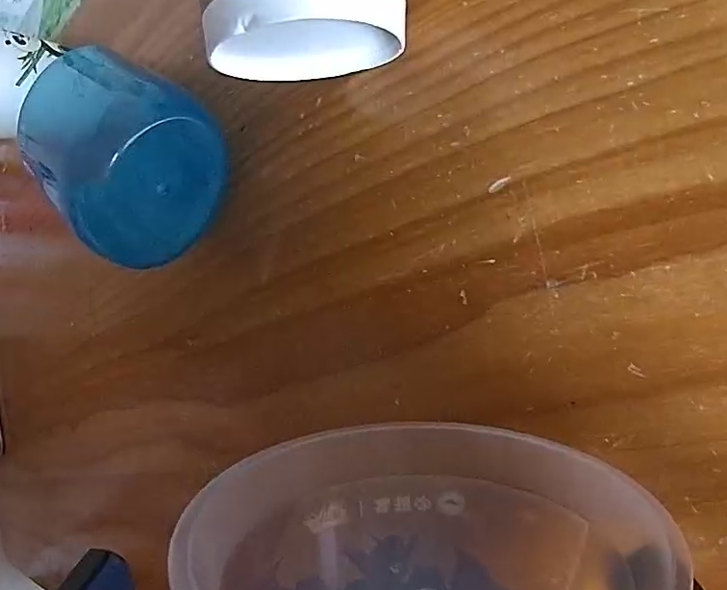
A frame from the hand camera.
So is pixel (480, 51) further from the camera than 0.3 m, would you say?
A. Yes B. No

B

